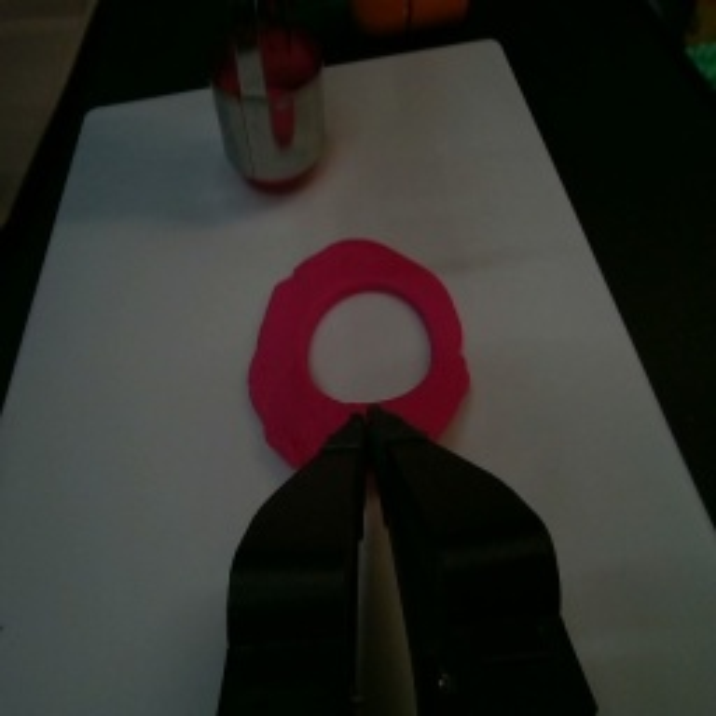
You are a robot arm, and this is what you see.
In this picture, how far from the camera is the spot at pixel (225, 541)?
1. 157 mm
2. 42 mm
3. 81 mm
1.
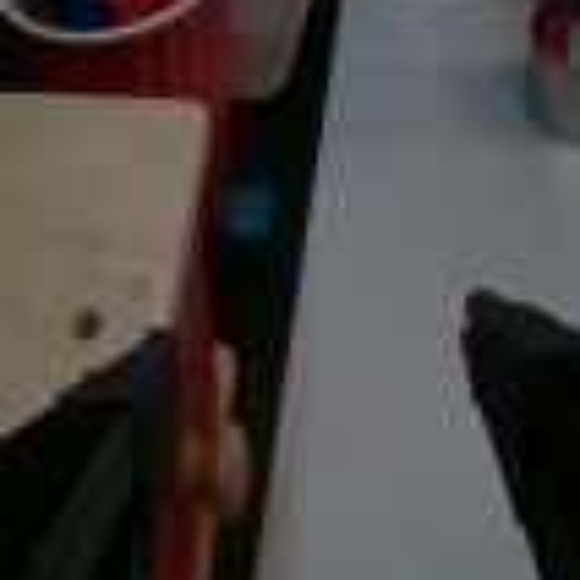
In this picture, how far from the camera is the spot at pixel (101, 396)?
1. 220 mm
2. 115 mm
2.
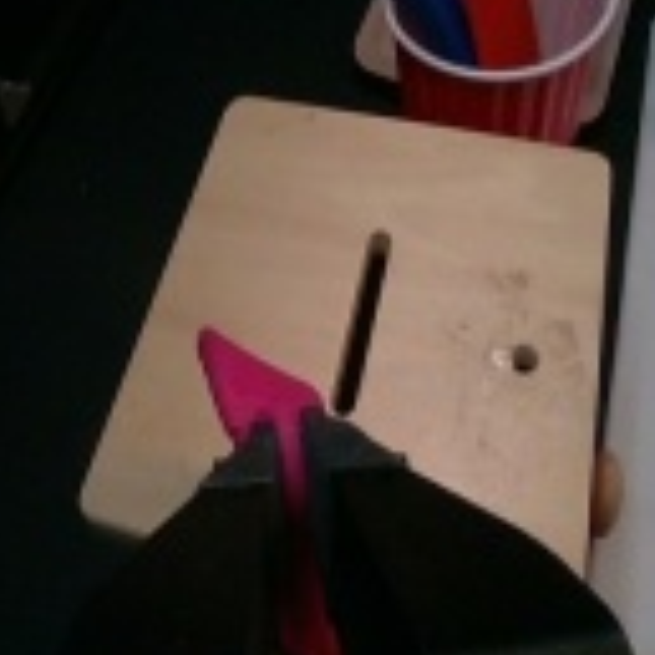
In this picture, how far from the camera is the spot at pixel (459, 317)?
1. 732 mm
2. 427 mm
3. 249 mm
3.
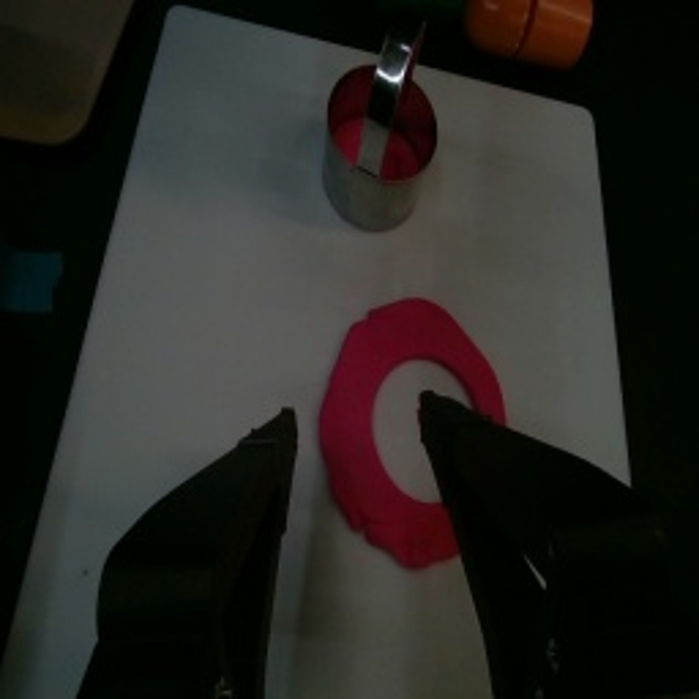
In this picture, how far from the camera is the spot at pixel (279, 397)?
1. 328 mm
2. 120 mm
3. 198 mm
3.
